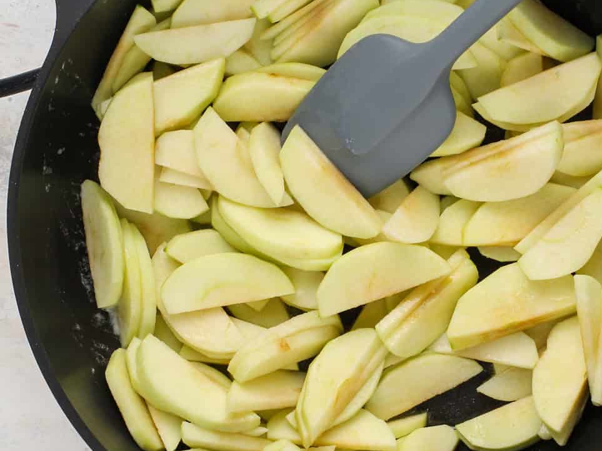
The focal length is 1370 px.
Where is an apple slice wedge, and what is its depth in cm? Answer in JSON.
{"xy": [129, 145], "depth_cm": 68.0}
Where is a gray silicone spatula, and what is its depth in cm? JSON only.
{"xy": [415, 77], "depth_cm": 64.3}
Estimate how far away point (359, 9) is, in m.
0.676
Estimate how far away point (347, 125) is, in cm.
66.8
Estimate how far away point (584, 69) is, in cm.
67.5
